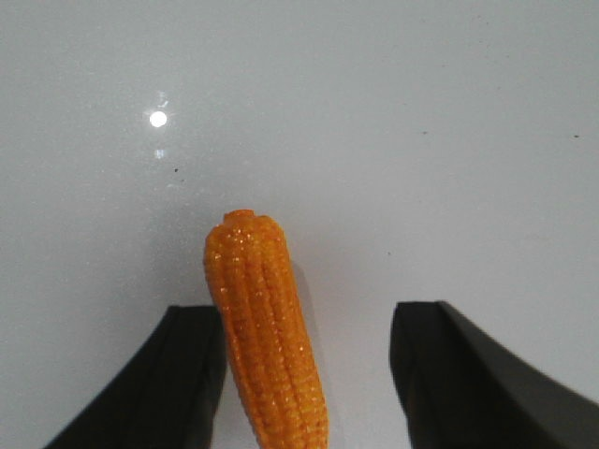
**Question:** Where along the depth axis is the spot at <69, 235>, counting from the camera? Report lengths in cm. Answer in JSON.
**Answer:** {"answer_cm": 28.2}

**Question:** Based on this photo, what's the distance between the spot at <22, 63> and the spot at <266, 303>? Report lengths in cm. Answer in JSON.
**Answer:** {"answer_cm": 23.9}

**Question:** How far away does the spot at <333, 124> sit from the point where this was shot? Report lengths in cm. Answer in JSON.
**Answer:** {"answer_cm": 30.8}

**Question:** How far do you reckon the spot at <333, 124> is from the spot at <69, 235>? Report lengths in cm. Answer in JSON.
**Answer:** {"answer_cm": 18.0}

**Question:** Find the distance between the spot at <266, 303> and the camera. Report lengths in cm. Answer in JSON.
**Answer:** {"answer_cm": 23.4}

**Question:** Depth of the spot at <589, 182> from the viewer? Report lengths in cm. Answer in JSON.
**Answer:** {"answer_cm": 30.1}

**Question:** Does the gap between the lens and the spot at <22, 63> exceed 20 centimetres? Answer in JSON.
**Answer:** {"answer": true}

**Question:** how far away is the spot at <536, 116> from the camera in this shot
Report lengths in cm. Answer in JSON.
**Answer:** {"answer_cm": 31.4}

